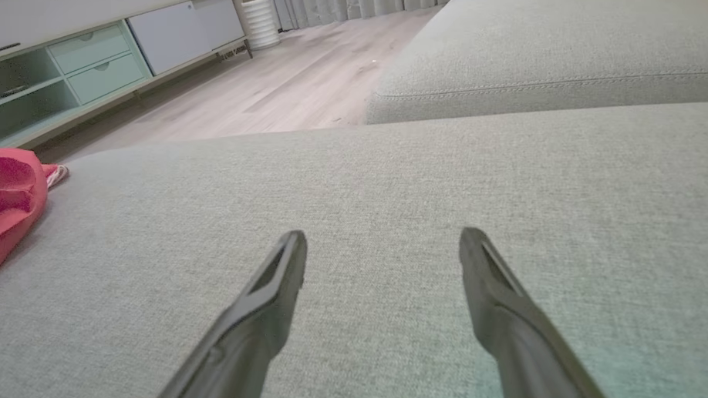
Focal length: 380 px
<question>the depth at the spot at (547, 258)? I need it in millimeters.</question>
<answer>148 mm</answer>
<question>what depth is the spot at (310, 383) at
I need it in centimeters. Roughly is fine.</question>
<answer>13 cm</answer>
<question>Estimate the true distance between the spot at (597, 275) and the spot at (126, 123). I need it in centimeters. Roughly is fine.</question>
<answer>244 cm</answer>
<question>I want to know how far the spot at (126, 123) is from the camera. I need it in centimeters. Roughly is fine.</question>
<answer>214 cm</answer>
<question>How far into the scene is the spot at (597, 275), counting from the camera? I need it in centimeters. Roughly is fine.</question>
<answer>13 cm</answer>
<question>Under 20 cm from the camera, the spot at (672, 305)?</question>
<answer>yes</answer>
